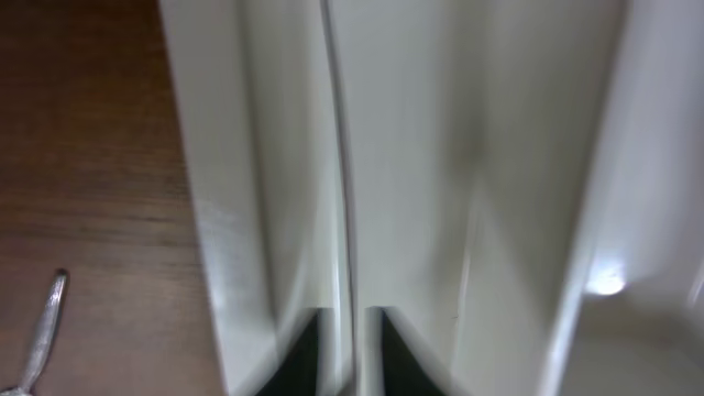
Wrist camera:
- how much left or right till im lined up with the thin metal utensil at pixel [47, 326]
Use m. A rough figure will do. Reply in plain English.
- Maybe 0.15 meters to the left.
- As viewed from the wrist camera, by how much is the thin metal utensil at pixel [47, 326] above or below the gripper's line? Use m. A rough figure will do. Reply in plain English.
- Go 0.06 meters down.
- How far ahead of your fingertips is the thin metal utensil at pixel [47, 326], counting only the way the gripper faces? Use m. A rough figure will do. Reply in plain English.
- About 0.06 meters along the axis.
